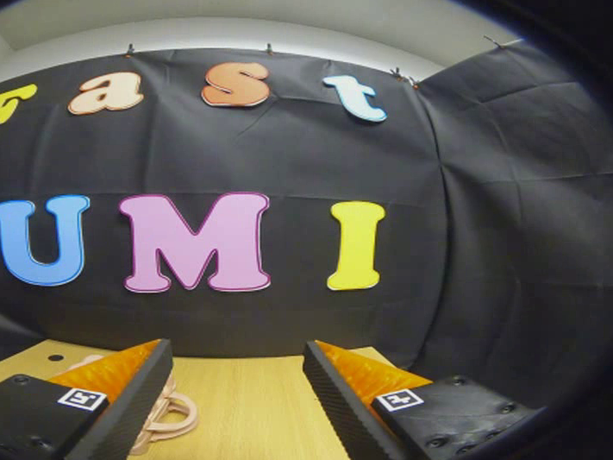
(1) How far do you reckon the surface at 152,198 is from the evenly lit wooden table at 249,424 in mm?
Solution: 632 mm
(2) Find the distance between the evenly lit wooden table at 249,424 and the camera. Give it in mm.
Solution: 380 mm
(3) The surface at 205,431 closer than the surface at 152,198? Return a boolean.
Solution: true
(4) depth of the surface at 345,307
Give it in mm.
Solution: 724 mm
